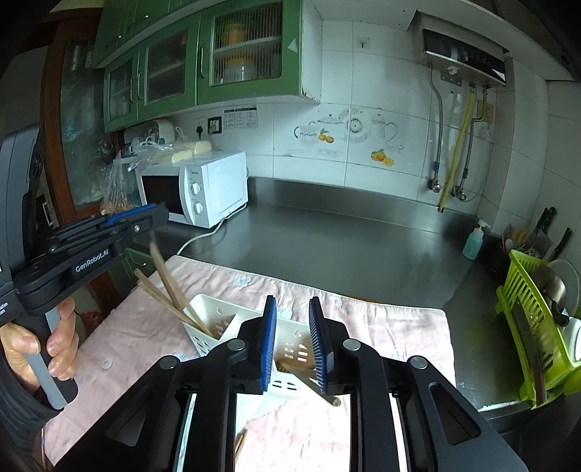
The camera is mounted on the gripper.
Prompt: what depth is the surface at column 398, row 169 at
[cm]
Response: Close to 81.7 centimetres.

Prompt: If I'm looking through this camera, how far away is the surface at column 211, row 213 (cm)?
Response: Its depth is about 78.7 centimetres.

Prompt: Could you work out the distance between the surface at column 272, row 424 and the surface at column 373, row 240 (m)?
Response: My estimate is 0.684 metres.

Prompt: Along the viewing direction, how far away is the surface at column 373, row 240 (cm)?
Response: Depth: 78.3 centimetres.

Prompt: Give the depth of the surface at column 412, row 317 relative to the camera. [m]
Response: The depth is 0.453 metres.

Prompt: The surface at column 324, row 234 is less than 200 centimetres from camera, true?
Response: yes

